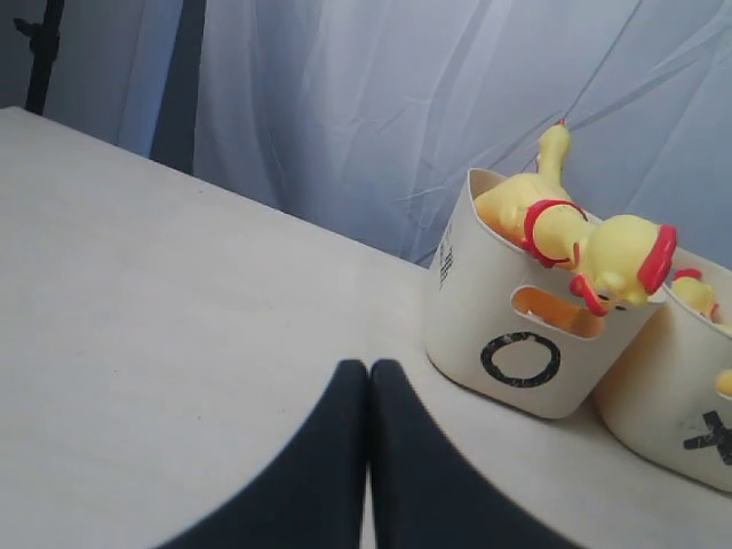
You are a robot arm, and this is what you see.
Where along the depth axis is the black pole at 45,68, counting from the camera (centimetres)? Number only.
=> 74.9
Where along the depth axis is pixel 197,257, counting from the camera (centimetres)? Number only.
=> 54.1
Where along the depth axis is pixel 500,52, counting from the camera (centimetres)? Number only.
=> 73.9
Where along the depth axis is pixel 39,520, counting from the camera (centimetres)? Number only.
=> 28.0
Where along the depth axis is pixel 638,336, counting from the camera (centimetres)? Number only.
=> 52.8
